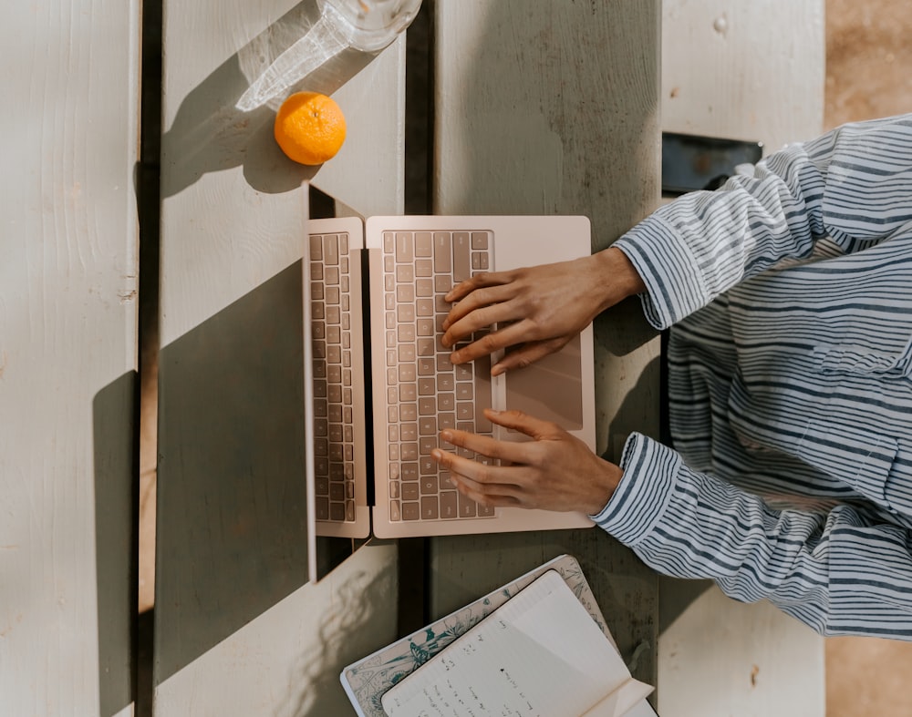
What gripper opening do I need for the orange fruit @ column 309, row 128, in cm? Roughly is fine.
7 cm
Report the point-to-point distance between the laptop keyboard @ column 406, row 371 and the shirt cuff @ column 664, row 271. Use cm. Roughly is fine.
26 cm
Looking at this picture, how long is the laptop keyboard @ column 406, row 371, in cm? Roughly is fine.
27 cm
